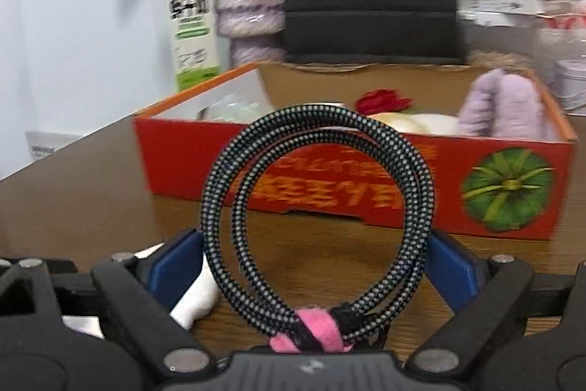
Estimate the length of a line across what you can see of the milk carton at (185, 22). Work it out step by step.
True size ≈ 7.0 cm
Edge pixels: (169, 25), (214, 19)
Apparent size = √((214 - 169)² + (25 - 19)²) = 45 px
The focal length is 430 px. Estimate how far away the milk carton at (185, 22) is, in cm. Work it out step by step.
Distance from the camera = focal length · true size / apparent size = 430 · 7.0 / 45 = 66.9 cm
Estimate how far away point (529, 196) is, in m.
0.240
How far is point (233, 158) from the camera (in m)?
0.133
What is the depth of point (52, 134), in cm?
108.4
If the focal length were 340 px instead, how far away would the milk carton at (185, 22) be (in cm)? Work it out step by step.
Distance from the camera = focal length · true size / apparent size = 340 · 7.0 / 45 = 52.9 cm
